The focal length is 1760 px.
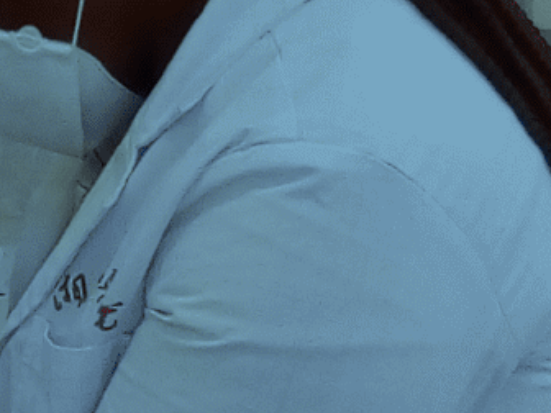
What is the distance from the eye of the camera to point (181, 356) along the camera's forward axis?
0.76 meters

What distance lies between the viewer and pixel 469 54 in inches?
34.6

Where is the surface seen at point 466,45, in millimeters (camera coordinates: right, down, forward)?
(88, -77, 879)

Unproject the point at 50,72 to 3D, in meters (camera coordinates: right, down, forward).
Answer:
(-0.11, -0.07, 0.89)

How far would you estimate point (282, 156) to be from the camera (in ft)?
2.51

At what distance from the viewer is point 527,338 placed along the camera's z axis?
31.9 inches

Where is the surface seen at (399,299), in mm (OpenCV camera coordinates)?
(49, 38, 750)

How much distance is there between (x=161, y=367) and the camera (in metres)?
0.77

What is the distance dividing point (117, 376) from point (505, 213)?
0.18 m

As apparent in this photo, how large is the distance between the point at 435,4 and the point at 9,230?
1.61 metres

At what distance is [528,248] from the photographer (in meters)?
0.82

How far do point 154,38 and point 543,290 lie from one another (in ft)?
0.77

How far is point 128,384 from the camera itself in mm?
793

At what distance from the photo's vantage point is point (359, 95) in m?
0.80

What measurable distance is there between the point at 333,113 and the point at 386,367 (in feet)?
0.38

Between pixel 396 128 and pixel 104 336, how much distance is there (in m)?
0.18

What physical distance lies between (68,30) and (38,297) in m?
0.14

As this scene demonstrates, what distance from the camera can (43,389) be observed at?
89cm
